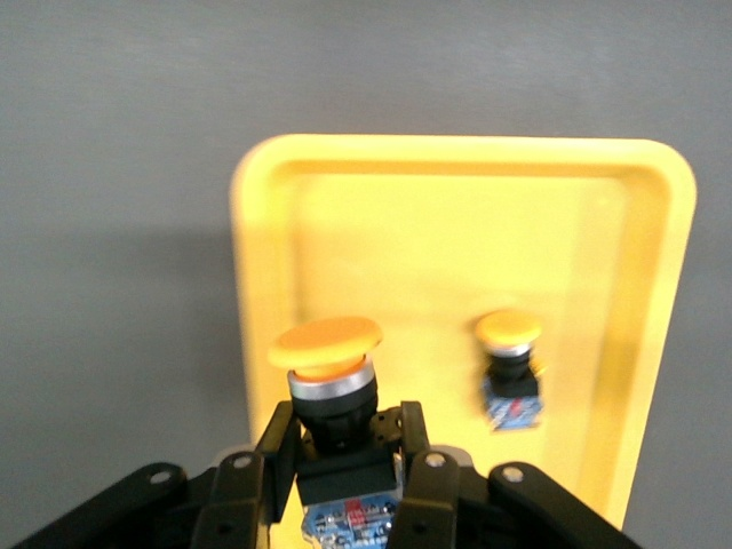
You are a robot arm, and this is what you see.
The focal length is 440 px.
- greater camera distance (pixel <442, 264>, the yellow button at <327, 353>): pixel <442, 264>
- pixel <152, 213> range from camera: 293 mm
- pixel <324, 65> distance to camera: 263 mm
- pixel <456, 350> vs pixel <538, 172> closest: pixel <538, 172>
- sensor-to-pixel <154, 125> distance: 276 mm
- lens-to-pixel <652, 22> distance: 249 mm
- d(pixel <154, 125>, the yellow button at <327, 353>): 217 mm
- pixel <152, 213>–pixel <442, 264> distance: 195 mm
